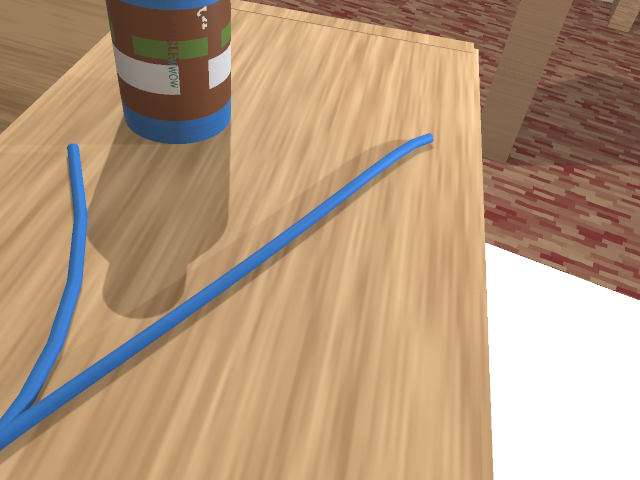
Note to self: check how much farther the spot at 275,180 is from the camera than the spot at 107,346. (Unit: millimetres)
82 millimetres
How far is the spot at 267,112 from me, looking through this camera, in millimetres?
347 millimetres
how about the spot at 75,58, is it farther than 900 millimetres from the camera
no
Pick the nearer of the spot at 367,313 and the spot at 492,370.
the spot at 367,313
